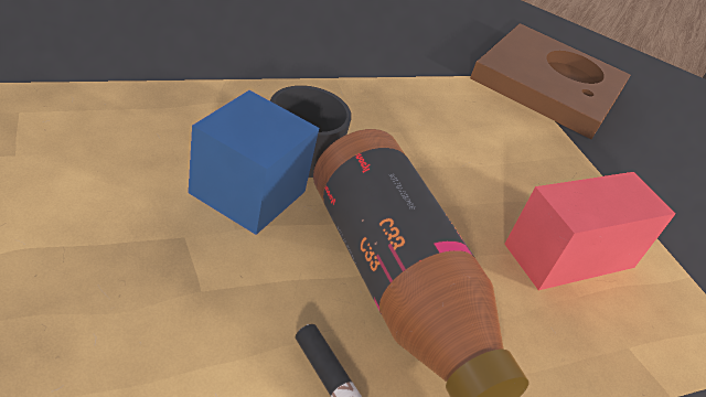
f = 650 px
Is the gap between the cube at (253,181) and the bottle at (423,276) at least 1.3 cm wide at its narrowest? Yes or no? no
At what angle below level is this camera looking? 41°
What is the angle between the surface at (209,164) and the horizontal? 90°
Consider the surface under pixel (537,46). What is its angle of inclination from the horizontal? 0°
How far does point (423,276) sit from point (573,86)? 27.5 cm
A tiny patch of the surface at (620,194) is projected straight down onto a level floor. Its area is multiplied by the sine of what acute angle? 90°
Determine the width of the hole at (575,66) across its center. 4.6 cm
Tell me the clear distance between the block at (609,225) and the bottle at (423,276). 5.1 cm
